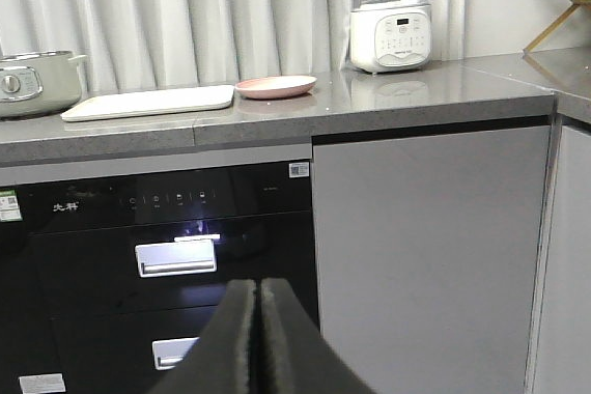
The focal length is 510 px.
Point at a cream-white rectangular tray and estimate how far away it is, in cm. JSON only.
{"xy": [174, 101], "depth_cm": 125.2}
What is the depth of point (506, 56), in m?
1.493
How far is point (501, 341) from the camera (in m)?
1.180
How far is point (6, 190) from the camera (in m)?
1.041
